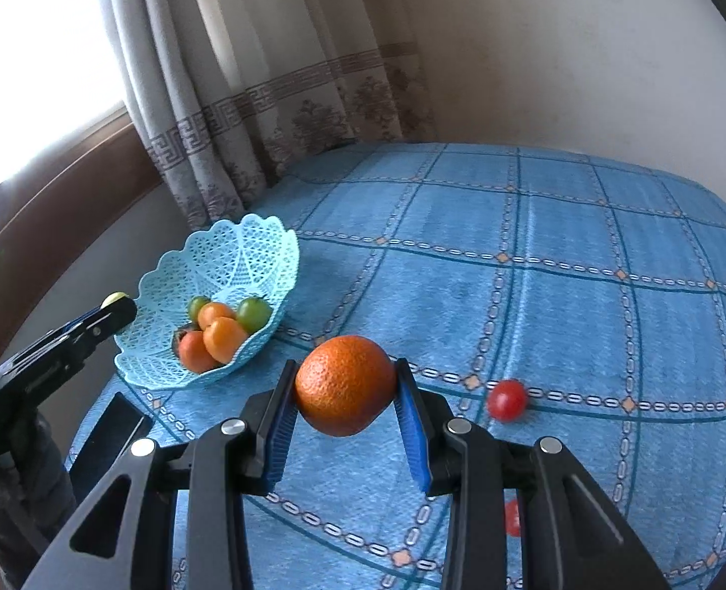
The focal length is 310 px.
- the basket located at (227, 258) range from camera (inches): 13.3
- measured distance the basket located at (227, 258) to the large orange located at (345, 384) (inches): 11.6
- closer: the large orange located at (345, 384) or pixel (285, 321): large orange located at (345, 384)
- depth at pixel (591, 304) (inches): 8.3
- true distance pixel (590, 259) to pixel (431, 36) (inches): 38.9
